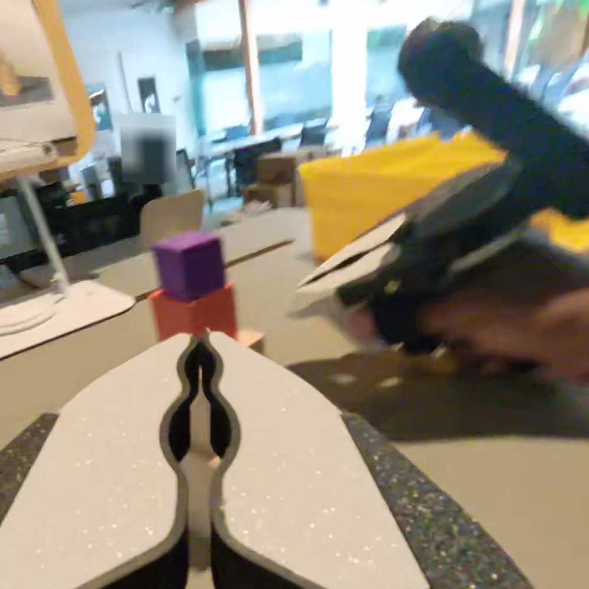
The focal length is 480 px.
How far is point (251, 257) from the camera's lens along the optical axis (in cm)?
64.4

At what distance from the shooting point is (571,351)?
0.885 feet

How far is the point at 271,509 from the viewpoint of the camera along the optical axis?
0.072 meters

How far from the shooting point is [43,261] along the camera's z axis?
2337mm

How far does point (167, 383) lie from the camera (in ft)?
0.330

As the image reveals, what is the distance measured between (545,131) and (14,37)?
1.666ft

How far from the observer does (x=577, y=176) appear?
0.259m

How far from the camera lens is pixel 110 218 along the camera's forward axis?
2.609m

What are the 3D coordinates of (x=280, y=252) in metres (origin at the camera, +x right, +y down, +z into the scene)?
(-0.028, -0.046, 0.640)

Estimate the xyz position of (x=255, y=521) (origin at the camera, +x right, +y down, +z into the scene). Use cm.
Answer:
(-0.6, 3.6, 7.0)

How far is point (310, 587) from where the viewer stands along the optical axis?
61mm

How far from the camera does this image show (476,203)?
0.895ft

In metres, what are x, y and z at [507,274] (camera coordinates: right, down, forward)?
(0.104, -0.006, 0.278)
